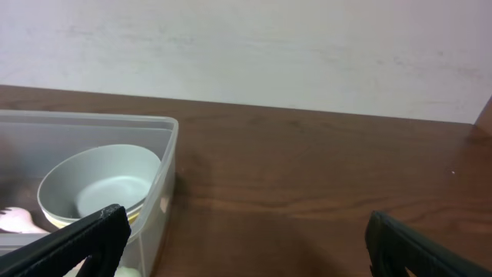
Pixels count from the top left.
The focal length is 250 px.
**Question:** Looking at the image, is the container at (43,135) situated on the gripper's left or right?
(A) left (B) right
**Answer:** (A) left

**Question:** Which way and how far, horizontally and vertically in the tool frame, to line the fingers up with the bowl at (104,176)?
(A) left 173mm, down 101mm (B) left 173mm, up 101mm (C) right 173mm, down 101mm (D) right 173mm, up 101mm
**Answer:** (A) left 173mm, down 101mm

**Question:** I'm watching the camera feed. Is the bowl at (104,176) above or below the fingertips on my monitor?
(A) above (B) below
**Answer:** (A) above

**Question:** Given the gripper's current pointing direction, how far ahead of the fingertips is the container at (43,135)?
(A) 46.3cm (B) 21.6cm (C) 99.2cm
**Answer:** (B) 21.6cm

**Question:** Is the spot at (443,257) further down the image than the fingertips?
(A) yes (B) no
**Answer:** (A) yes

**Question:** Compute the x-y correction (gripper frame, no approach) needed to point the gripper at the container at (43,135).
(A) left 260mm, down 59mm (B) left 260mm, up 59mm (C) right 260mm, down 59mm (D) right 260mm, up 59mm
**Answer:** (A) left 260mm, down 59mm

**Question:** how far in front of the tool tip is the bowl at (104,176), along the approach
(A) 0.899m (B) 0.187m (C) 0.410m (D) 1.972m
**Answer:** (B) 0.187m

